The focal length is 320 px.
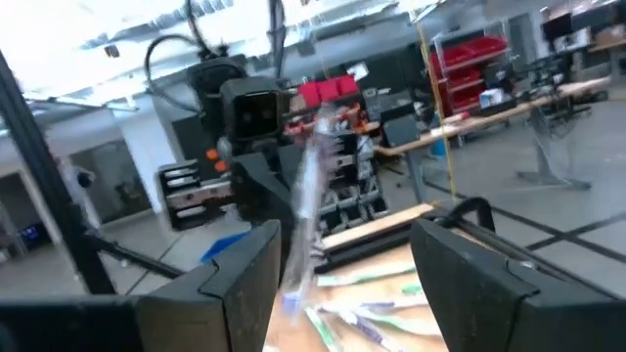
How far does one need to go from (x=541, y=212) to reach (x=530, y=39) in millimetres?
3980

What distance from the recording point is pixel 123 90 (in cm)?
469.2

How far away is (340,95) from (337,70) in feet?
9.822

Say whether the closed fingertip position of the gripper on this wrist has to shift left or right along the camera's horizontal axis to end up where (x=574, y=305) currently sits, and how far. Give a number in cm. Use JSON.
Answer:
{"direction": "right", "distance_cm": 2.9}

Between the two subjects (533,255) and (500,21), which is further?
(500,21)

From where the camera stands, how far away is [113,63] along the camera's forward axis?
4.293 meters

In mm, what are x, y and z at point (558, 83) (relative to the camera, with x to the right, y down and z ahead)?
(1845, -713, 2368)

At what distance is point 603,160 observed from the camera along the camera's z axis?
2703 millimetres

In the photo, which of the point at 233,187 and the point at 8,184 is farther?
the point at 8,184

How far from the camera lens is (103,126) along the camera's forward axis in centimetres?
476.7

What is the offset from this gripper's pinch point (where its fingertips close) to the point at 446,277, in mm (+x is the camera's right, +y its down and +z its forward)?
(24, 7, -27)

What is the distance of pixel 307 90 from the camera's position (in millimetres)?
2170

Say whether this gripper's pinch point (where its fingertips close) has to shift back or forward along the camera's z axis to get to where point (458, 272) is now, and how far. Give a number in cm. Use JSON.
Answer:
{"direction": "back", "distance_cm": 3.3}

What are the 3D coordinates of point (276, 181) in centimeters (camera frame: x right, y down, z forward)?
(-2.9, 0.3, 24.7)

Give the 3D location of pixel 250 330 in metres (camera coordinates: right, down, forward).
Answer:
(-0.015, 0.035, 0.073)

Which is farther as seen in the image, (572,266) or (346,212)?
(346,212)

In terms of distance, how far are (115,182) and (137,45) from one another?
81.36 inches

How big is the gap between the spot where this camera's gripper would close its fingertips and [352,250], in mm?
574

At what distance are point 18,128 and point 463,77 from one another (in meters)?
5.124

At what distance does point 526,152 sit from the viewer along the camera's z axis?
11.530 feet

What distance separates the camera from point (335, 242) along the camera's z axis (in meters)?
0.729

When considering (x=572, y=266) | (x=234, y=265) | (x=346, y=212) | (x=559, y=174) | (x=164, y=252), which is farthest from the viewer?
(x=164, y=252)

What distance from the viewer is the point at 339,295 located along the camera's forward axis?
0.549 meters

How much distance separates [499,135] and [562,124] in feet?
6.515

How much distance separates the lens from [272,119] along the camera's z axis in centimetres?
29.6

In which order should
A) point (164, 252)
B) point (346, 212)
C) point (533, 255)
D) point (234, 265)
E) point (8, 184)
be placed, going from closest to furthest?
point (234, 265) < point (533, 255) < point (346, 212) < point (164, 252) < point (8, 184)

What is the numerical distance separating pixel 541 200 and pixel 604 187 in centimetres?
41.8
